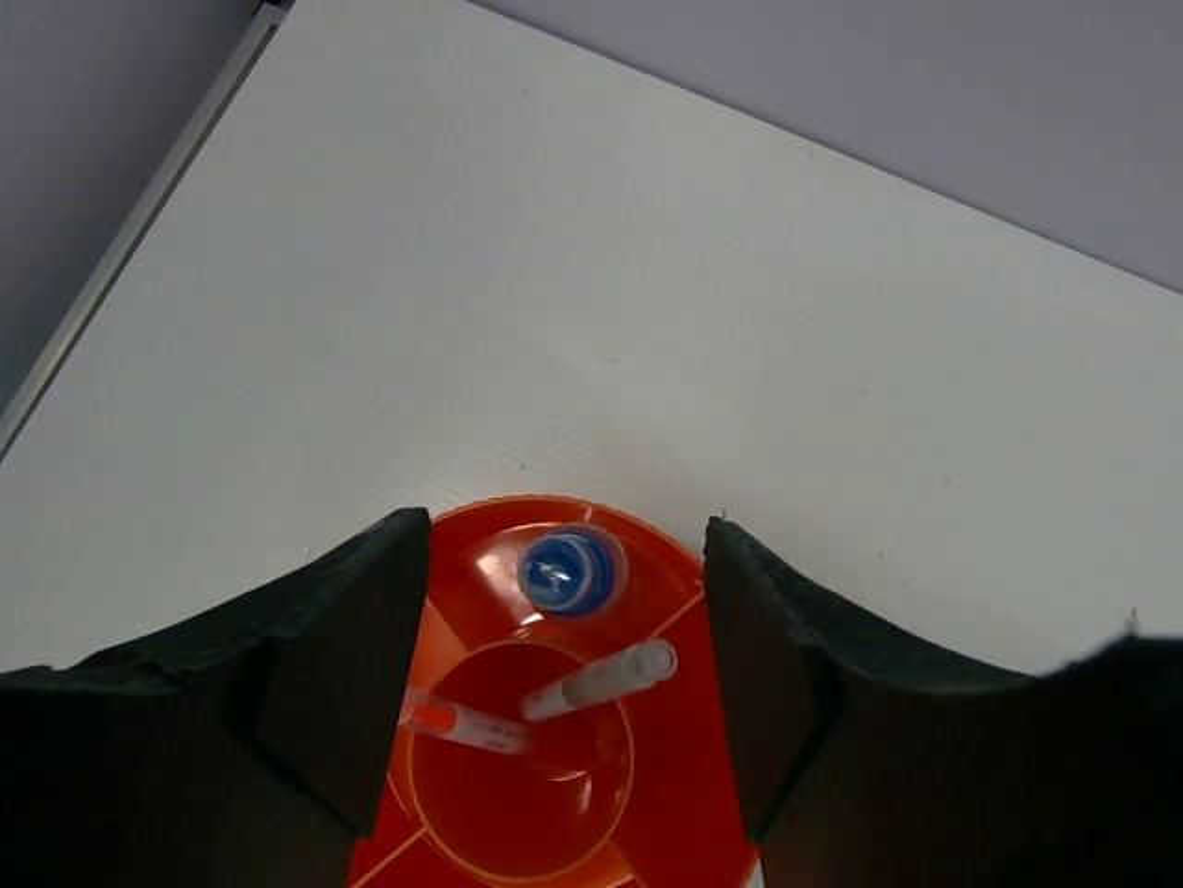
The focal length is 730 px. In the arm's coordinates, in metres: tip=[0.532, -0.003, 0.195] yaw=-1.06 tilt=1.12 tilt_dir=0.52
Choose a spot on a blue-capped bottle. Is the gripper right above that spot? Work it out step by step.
Blue-capped bottle: pixel (573, 572)
Going straight down, the gripper lands at: (566, 541)
Offset right in the picture ~ 0.001 m
Offset up in the picture ~ -0.008 m
Picture right, in the arm's axes = (cos(yaw), sin(yaw)) = (cos(-1.06), sin(-1.06)) = (0.489, -0.872)
Picture up, in the arm's axes = (-sin(yaw), cos(yaw)) = (0.872, 0.489)
Move = offset right * picture right + offset up * picture up = 0.001 * (0.489, -0.872) + (-0.008) * (0.872, 0.489) = (-0.006, -0.005) m
New position = tip + move = (0.532, -0.003) + (-0.006, -0.005) = (0.526, -0.008) m
Length of the move = sqrt((-0.006)**2 + (-0.005)**2) = 0.008 m
Lined up (within 0.02 m)? 0.008 < 0.02, so yes
